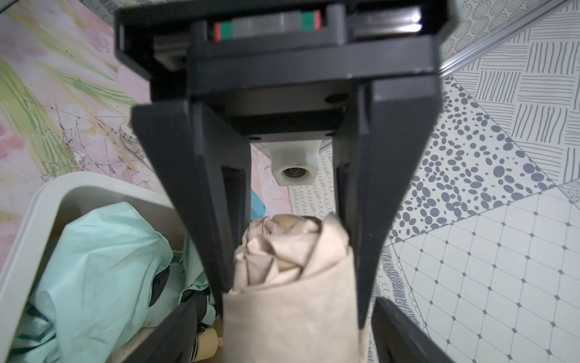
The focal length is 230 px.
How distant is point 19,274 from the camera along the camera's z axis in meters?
0.121

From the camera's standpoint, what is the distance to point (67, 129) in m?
0.303

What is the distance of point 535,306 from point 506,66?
0.556 meters

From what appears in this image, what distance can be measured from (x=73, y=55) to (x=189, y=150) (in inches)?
18.54

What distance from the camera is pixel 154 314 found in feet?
0.665

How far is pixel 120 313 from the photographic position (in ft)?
0.522

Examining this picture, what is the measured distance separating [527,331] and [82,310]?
657 mm

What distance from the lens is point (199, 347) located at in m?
0.237

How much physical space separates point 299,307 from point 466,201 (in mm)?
648

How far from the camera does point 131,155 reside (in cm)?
37.0

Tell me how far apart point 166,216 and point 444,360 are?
9.24 inches

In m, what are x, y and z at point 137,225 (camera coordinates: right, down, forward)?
(-0.120, 0.032, 0.175)

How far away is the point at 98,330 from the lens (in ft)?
0.480

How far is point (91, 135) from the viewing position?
1.080 feet

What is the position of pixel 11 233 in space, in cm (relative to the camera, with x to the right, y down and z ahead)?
(-28.2, 4.9, 22.1)

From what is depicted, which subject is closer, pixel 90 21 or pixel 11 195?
pixel 11 195

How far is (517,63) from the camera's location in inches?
24.49

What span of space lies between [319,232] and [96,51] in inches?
20.82

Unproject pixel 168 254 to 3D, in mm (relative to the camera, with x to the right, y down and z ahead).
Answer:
(-108, 60, 198)

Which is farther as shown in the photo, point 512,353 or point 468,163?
point 468,163

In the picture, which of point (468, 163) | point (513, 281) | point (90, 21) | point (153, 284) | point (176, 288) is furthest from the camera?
point (468, 163)

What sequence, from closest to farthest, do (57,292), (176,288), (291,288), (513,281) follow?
1. (291,288)
2. (57,292)
3. (176,288)
4. (513,281)

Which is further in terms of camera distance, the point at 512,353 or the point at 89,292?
the point at 512,353
